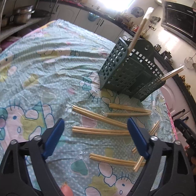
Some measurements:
<question>Has pixel [42, 49] got more than 400 mm of space between it and the camera?
A) Yes
B) No</question>
<answer>B</answer>
<question>How far do you reckon the cartoon-print tablecloth at pixel [34, 75] is from pixel [98, 41]?
A) 257 mm
B) 421 mm</question>
<answer>B</answer>
<question>How far away does the dark green slotted utensil caddy at pixel [129, 72] sit from the point where this was shot?
A) 420 mm
B) 94 mm
C) 199 mm
D) 887 mm</question>
<answer>C</answer>
